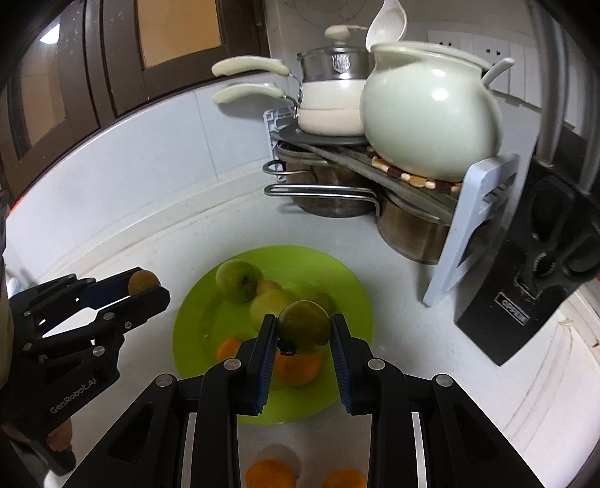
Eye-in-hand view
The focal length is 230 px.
The photo places the spot at pixel column 186, row 397 at a depth of 60 millimeters.
Measured point to point, the spot at pixel column 186, row 397 and the spot at pixel column 450, row 122 are 225 millimeters apart.
A straight line from the spot at pixel column 158, row 145 to the spot at pixel column 406, row 168 would be 416 millimeters long.
The spot at pixel column 283, row 364 appears at a camera distance of 176 millimeters.
